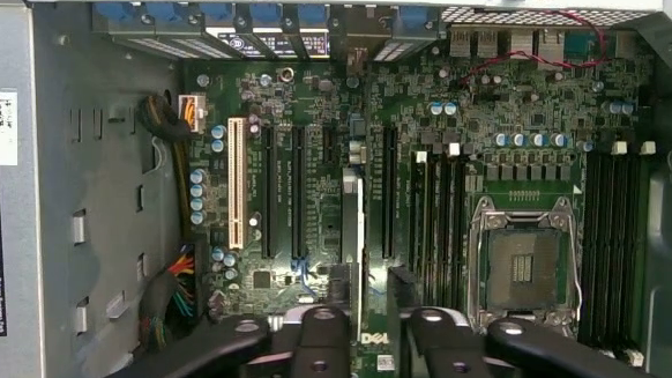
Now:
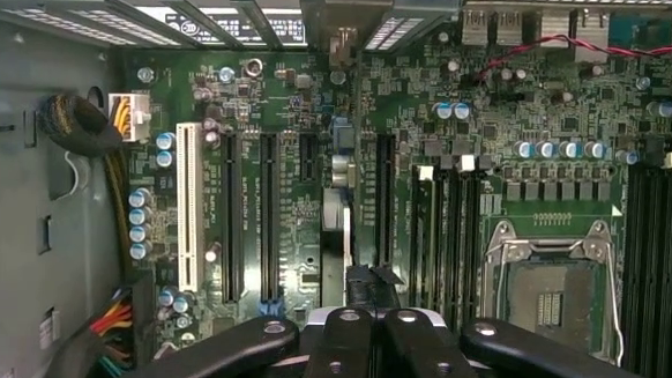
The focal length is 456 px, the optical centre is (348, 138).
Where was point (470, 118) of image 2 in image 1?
[457, 114]
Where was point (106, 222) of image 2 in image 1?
[173, 195]
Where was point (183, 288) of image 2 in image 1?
[232, 246]
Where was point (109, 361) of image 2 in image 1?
[180, 297]
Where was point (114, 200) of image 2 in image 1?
[178, 178]
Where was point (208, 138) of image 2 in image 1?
[251, 129]
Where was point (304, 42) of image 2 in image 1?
[326, 54]
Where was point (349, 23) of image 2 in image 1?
[361, 46]
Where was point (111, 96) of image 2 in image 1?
[180, 97]
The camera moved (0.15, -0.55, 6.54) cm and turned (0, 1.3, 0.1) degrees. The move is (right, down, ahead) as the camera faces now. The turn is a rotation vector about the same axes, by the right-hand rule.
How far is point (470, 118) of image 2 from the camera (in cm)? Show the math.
Match in image 1: (457, 114)
Lens distortion: small
Corrected for the turn = (457, 114) rotated by (0, -1.3, -0.1) degrees = (446, 114)
Disparity in x = 446 − 470 = -24 px
Pixels from centre = 446 − 348 = 98 px
Depth = (focal length × move right − pixels from centre × move ahead) / disparity = (456 × 0.15 − 98 × 6.54) / (-24) = (68.4 − 640.92) / (-24) = -572.52 / (-24) = 23.9 cm
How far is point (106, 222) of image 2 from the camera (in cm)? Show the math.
Match in image 1: (173, 195)
Lens distortion: small
Corrected for the turn = (173, 195) rotated by (0, -1.3, -0.1) degrees = (161, 196)
Disparity in x = 161 − 106 = 55 px
Pixels from centre = 161 − 348 = -187 px
Depth = (focal length × move right − pixels from centre × move ahead) / disparity = (456 × 0.15 − (-187) × 6.54) / 55 = (68.4 − (-1222.98)) / 55 = 1291.38 / 55 = 23.5 cm
